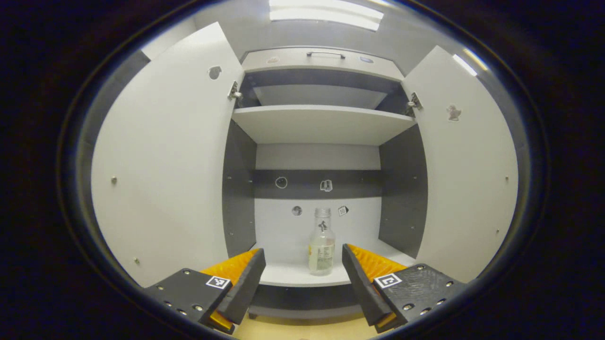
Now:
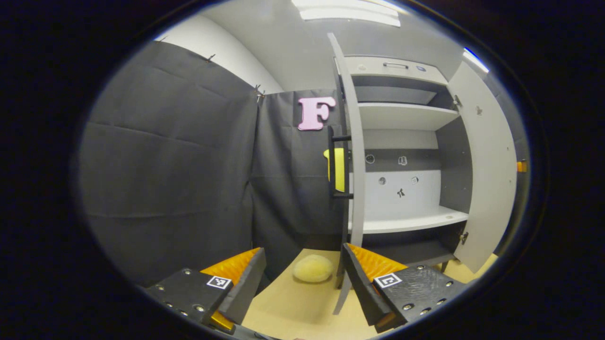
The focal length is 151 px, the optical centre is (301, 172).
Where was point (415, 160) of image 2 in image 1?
[345, 185]
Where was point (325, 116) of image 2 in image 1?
hidden
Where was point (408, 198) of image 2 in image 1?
[332, 232]
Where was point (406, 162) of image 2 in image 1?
[332, 187]
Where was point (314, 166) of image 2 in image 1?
hidden
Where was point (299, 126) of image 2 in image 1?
hidden
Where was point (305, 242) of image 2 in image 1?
hidden
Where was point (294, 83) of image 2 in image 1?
hidden
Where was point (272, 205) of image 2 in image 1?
hidden
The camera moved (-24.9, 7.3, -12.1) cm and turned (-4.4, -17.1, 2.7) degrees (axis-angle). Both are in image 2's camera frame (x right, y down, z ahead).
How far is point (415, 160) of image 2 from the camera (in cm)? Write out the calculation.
In image 1: (345, 185)
Lens distortion: too large to triangulate
Estimated depth ~ 61.7 cm
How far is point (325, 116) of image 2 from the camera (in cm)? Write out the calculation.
In image 1: hidden, so can't triangulate
Estimated depth ~ 107.5 cm
